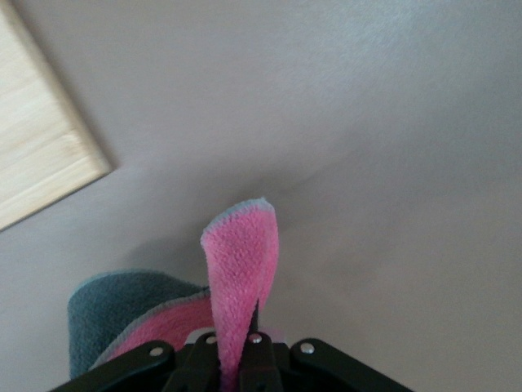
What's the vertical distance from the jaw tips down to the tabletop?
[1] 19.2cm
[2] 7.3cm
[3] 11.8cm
3
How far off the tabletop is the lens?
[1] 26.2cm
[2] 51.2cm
1
